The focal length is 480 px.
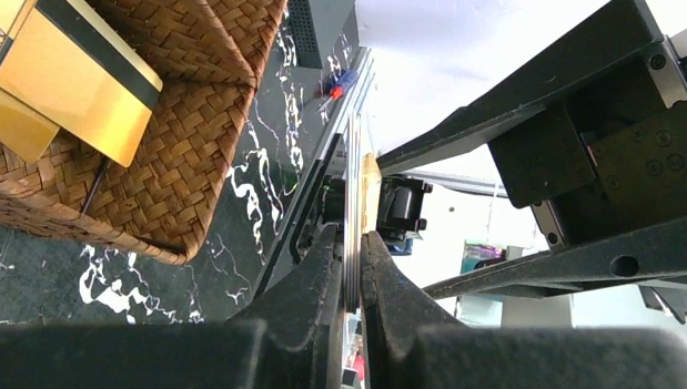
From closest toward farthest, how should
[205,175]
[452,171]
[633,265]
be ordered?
[633,265], [205,175], [452,171]

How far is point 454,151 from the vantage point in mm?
209

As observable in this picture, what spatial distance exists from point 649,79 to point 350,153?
0.422ft

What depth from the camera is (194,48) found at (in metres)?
0.249

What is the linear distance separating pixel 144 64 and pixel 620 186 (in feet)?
0.777

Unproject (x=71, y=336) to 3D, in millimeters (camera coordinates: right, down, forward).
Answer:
(-19, 10, 34)

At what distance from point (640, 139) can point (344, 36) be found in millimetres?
533

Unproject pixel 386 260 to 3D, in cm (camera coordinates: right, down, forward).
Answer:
(1.0, 1.5, 11.0)

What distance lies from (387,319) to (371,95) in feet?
2.632

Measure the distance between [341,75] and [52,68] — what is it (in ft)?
1.623

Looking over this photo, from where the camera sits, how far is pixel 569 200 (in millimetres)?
209

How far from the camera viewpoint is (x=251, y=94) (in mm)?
269

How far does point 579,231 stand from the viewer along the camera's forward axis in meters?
0.206

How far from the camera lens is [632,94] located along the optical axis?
0.599 feet

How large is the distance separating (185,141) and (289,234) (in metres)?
0.318

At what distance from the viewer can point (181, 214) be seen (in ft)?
0.809

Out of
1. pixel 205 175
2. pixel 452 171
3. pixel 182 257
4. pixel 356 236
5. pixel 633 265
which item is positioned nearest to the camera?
pixel 356 236

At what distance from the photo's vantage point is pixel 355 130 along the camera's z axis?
0.434 feet

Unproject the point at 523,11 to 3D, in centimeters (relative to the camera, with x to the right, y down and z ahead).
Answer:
(25.5, -25.9, 65.9)

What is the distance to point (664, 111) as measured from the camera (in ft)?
0.570

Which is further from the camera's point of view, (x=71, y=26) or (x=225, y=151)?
(x=225, y=151)

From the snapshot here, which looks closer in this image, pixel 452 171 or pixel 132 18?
pixel 132 18

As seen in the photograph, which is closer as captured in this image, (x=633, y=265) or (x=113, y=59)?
(x=633, y=265)
